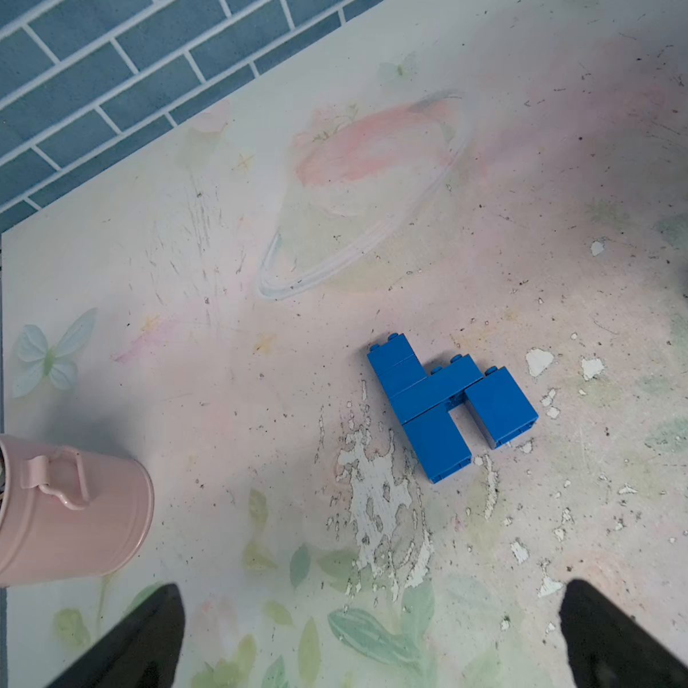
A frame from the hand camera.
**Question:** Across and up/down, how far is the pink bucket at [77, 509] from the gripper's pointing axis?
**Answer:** The in-plane displacement from the gripper axis to the pink bucket at [77, 509] amounts to 19.5 centimeters left and 10.6 centimeters down.

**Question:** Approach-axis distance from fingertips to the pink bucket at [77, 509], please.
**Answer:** 12.7 centimeters in the pointing direction.

